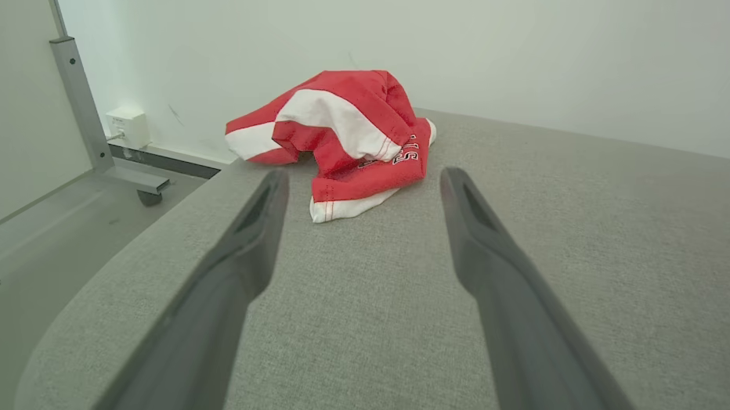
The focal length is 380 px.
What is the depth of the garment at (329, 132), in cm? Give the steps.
Real span ≈ 13.5 cm
Endpoints: (303, 83), (371, 208)
Span in the image = sqrt((371 - 303)^2 + (208 - 83)^2) = 142 px
Distance = focal length * real span / span in the image = 380 * 13.5 / 142 = 36.1 cm
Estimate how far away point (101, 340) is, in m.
0.243
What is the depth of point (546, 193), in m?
0.347
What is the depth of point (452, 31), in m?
0.645
